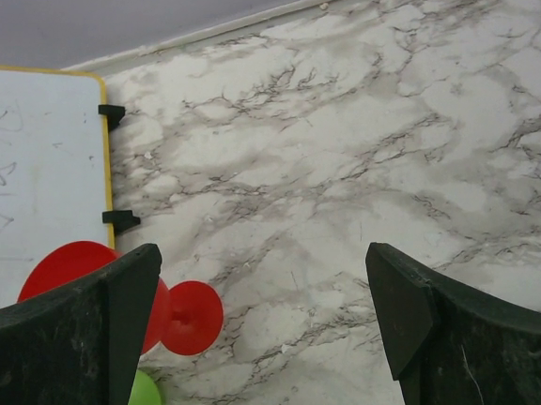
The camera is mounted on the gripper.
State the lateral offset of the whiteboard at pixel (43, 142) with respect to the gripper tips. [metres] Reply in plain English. 0.260 m left, roughly.
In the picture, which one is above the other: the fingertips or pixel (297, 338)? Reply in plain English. In the picture, the fingertips are above pixel (297, 338).
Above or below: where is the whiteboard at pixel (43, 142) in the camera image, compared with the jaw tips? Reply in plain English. The whiteboard at pixel (43, 142) appears above the jaw tips in the camera image.
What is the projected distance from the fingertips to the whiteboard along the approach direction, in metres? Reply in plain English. Close to 0.245 m.
